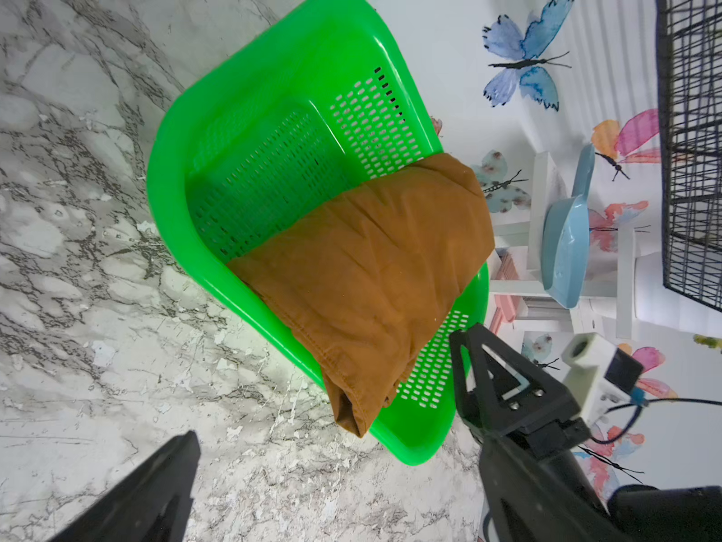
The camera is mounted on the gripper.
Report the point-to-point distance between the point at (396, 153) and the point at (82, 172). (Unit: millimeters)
273
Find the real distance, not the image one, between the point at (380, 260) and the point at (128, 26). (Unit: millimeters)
249
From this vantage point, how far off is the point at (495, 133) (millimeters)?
480
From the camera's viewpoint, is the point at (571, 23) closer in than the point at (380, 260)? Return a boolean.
false
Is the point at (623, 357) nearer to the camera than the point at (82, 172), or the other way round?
point at (82, 172)
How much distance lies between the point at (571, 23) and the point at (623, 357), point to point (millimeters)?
324
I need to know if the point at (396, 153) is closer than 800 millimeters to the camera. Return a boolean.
true
